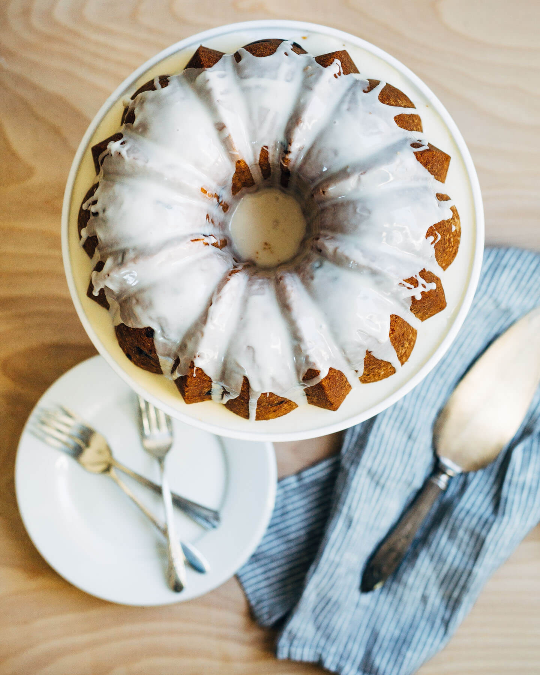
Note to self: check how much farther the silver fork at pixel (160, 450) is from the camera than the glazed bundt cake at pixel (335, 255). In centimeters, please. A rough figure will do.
Approximately 21cm.

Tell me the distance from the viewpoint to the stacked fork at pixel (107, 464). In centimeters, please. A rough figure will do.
68cm from the camera.

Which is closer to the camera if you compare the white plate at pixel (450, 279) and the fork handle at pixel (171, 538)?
The white plate is in front.

